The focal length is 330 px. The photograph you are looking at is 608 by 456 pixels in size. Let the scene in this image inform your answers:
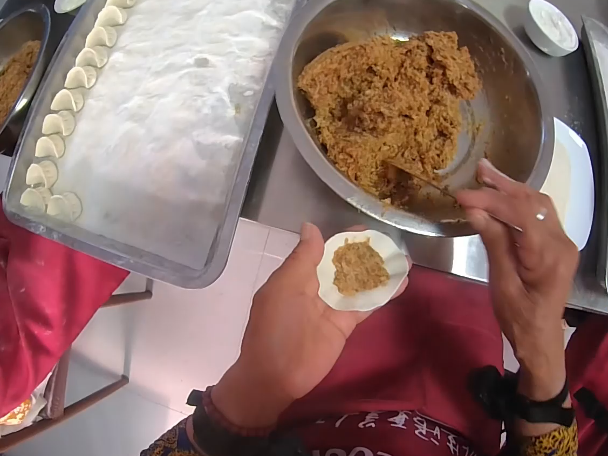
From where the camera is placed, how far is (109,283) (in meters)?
0.503

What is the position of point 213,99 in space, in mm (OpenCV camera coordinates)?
(-104, -148, 354)

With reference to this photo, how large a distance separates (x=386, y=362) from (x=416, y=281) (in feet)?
0.396

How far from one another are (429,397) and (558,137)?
36.3 centimetres

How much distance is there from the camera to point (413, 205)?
0.314 metres

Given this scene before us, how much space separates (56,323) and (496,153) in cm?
64.6

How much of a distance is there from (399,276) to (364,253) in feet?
0.117

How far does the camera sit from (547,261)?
16.2cm

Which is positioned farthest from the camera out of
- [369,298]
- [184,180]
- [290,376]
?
[184,180]

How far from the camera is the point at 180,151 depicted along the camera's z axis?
1.137 feet

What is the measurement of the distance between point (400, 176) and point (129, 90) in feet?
1.135

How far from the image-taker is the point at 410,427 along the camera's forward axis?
29.7 centimetres

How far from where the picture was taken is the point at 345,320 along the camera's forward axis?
0.841 ft

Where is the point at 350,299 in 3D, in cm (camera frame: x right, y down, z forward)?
(3.7, 5.7, 25.9)

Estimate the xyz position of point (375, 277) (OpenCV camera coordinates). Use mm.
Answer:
(58, 41, 266)

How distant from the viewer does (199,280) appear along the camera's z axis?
0.948ft

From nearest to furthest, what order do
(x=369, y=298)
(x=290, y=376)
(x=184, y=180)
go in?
1. (x=290, y=376)
2. (x=369, y=298)
3. (x=184, y=180)

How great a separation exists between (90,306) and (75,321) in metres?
0.041

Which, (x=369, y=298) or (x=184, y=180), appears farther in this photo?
(x=184, y=180)

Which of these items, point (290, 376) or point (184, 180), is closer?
point (290, 376)

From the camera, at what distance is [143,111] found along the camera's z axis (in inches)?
14.02

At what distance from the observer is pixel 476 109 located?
351mm
